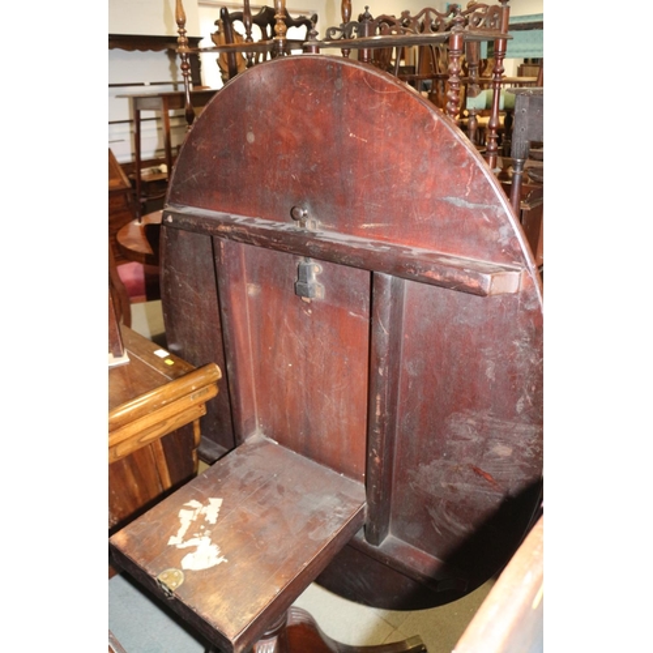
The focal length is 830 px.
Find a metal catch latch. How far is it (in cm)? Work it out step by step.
Pixel: (308, 281)
Opposite edges: (306, 260), (311, 298)
Size in the image = √((311 − 306)² + (298 − 260)²) = 38 px
True size ≈ 8.9 cm
Depth = focal length × true size ÷ size in the image = 830 × 8.9 ÷ 38 = 194.4 cm
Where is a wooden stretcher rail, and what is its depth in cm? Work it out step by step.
Pixel: (353, 251)
Opposite edges: (165, 214), (520, 282)
Size in the image = √((520 − 165)² + (282 − 214)²) = 361 px
True size ≈ 75.9 cm
Depth = focal length × true size ÷ size in the image = 830 × 75.9 ÷ 361 = 174.5 cm
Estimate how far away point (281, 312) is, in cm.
207.3
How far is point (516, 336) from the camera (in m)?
1.69
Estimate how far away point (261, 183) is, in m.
1.92
